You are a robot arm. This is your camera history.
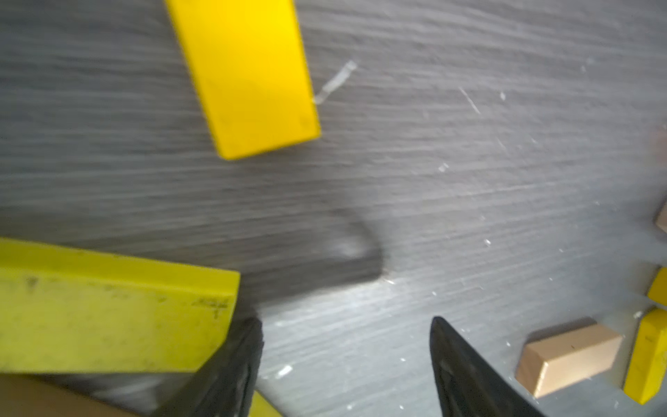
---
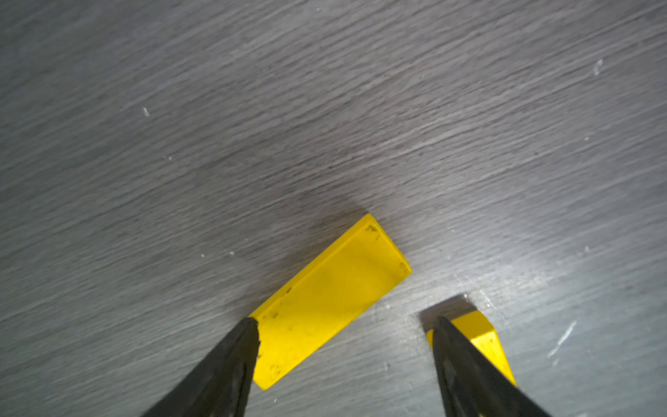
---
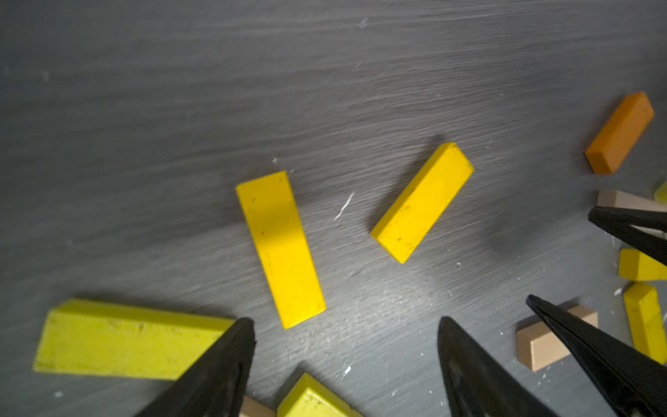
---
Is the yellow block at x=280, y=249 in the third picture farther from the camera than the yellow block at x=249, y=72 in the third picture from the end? Yes.
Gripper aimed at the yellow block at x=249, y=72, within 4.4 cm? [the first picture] No.
